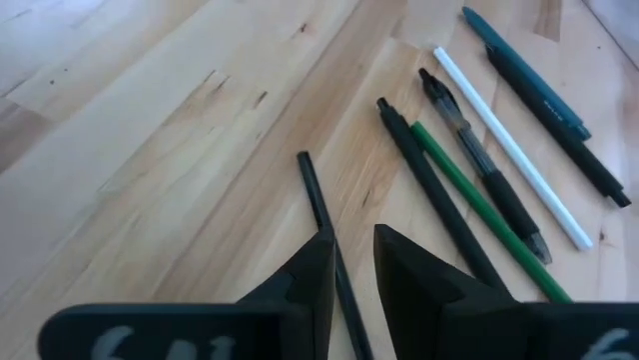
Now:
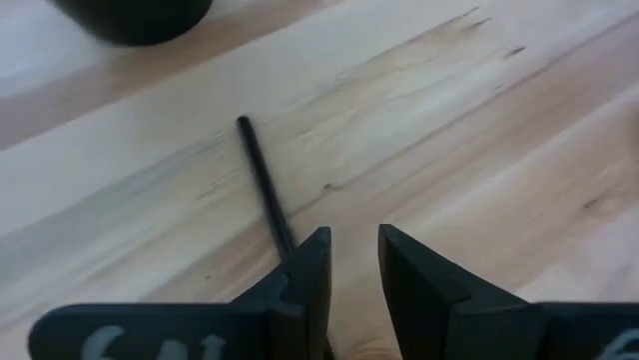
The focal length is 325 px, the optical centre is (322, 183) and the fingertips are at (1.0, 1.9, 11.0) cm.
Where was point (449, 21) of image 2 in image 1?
[193, 92]
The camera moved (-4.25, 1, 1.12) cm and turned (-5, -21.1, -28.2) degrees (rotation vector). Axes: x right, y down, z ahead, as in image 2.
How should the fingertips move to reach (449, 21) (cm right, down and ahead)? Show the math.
Same point in image 1: (193, 92)
Lens distortion: small
Corrected for the turn = (193, 92) rotated by (5, 21.1, 28.2) degrees = (375, 45)
Parallax in x = 375 - 449 = -74 px
Pixels from centre = 375 - 322 = 53 px
Depth = (focal length * move right - pixels from centre * move ahead) / parallax = (325 * (-4.25) - 53 * 1.12) / (-74) = (-1381.25 - 59.36) / (-74) = -1440.61 / (-74) = 19.5 cm
Right of the camera = (x - centre x) * depth / focal length = (449 - 322) * 19.5 / 325 = 7.6 cm
Down from the camera = (y - centre y) * depth / focal length = (21 - 183) * 19.5 / 325 = -9.7 cm
Offset = (right, down, depth) - fingertips = (7.6, -9.7, 19.5) - (1.0, 1.9, 11.0) = (6.6, -11.6, 8.5) cm
Between the fingers? no
